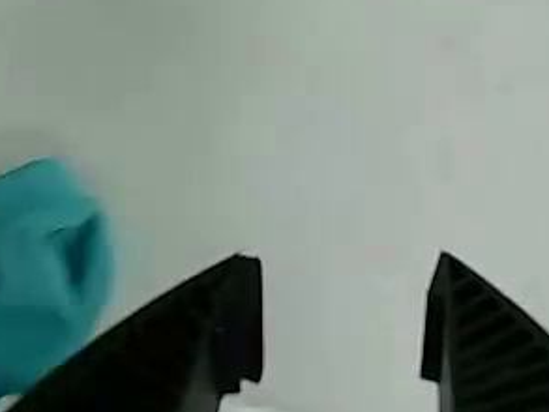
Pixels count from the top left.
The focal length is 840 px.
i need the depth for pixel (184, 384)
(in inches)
4.1

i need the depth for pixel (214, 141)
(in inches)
11.6

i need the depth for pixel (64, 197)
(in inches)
10.9

